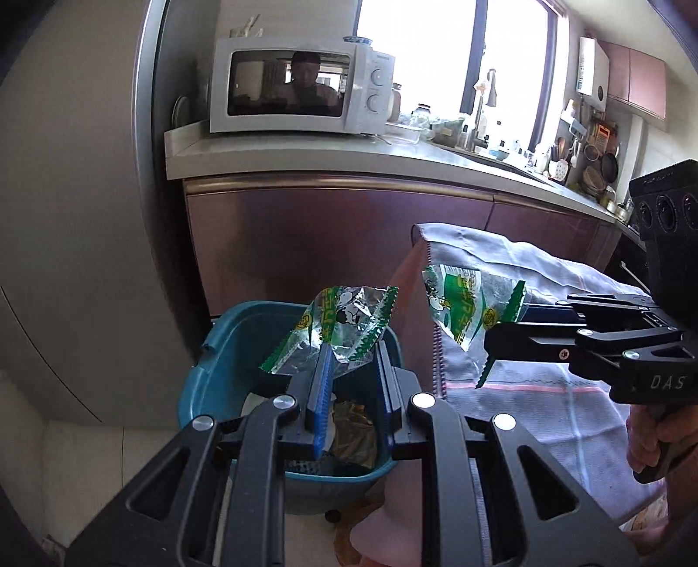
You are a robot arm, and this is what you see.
From where the camera sits, does the microwave located at (297,85) lie nearer than the grey striped cloth located at (545,393)? Reply YES or NO. Answer: NO
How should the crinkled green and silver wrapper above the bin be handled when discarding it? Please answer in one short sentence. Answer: Grip it lightly by an edge and release it once it is fully over the bin's opening.
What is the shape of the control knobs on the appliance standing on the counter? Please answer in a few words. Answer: Round, like discs.
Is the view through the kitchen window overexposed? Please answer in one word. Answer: Yes
How far from the camera would you say the teal bin located at (218,371) is? Answer in centimetres. Answer: 23.9 centimeters
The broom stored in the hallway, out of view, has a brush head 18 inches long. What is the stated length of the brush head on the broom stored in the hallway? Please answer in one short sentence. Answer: The brush head is stated to be 18 inches long.
